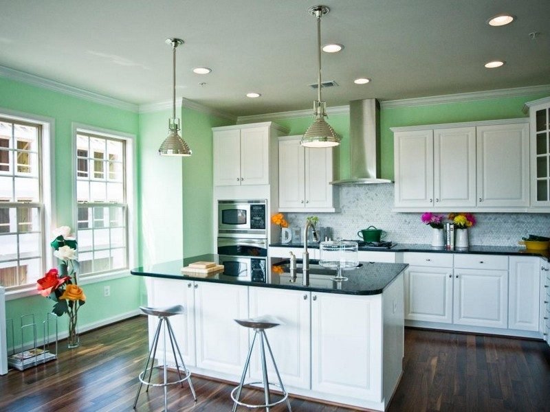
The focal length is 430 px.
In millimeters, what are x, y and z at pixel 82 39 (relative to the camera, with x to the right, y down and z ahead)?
(-1452, -1255, 3238)

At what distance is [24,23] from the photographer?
294cm

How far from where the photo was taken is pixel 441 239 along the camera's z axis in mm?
4918

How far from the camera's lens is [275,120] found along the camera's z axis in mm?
6012

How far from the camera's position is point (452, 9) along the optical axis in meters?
2.79

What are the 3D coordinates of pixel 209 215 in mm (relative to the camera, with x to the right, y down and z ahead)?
(-863, 122, 5652)

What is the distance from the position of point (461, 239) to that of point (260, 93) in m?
2.78

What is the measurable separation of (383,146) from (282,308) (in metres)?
3.10

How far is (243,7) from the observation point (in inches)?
108

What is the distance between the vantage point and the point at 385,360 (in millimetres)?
2770

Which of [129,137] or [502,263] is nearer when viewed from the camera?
[502,263]

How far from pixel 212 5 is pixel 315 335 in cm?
223

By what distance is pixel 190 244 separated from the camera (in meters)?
5.28

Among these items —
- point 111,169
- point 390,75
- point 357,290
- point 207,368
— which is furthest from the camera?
point 111,169

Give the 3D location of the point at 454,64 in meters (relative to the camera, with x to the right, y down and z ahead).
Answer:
(1.61, -1.27, 3.86)

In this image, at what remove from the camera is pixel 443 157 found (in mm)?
4801

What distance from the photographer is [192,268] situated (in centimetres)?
322

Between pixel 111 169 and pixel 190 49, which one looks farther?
pixel 111 169

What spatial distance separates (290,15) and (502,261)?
3.23 metres

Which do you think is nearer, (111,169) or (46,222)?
(46,222)

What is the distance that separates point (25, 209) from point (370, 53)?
3531mm

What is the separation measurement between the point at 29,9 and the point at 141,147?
2.75 metres

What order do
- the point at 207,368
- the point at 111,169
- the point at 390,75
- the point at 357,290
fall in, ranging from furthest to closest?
the point at 111,169 → the point at 390,75 → the point at 207,368 → the point at 357,290
